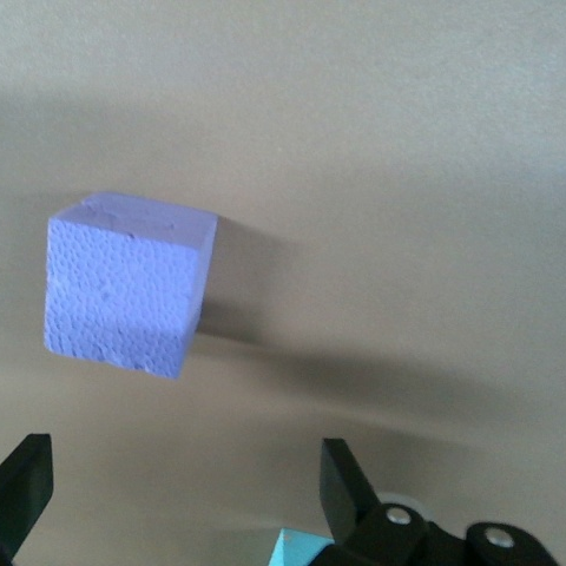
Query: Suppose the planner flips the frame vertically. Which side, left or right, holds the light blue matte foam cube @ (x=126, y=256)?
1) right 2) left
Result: 2
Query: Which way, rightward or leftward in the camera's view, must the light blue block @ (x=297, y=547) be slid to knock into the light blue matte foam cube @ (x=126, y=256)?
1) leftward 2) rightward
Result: 1
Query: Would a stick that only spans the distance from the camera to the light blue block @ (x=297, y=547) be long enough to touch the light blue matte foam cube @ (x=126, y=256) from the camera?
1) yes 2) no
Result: 1
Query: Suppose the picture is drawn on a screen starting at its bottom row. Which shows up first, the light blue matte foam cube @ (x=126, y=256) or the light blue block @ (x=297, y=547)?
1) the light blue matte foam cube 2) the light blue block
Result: 2
